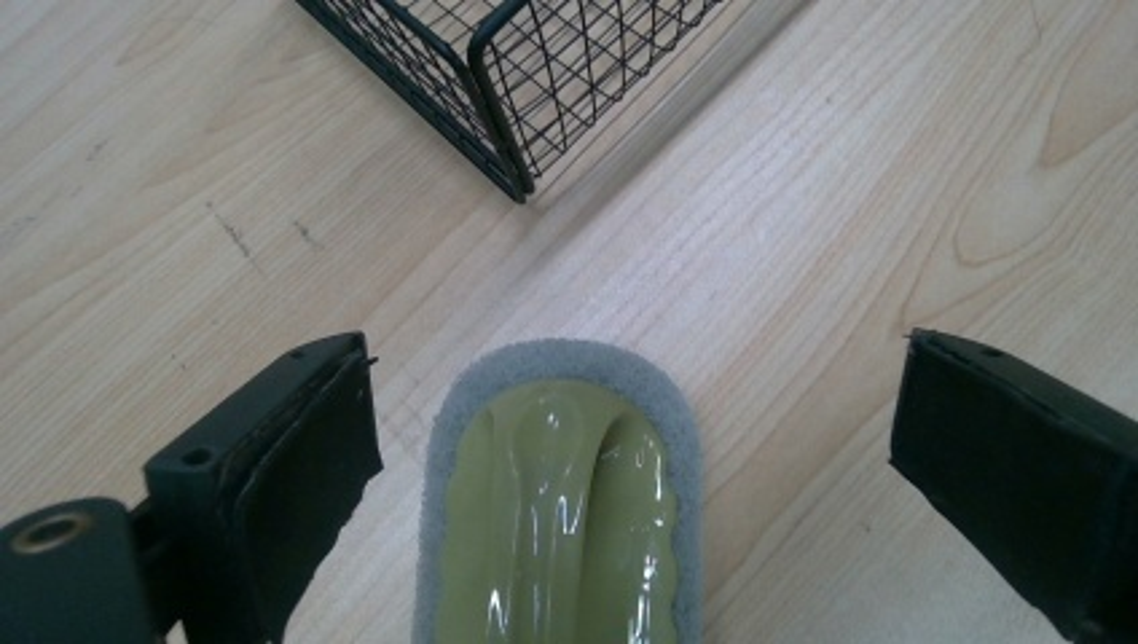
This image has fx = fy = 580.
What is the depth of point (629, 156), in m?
0.204
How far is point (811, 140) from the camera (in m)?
0.197
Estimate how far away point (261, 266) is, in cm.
21.1
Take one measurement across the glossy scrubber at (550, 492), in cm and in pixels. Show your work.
Actual size ≈ 8.5 cm
Endpoints: (425, 492), (699, 492)
Size in pixels = 699 - 425 = 274 px
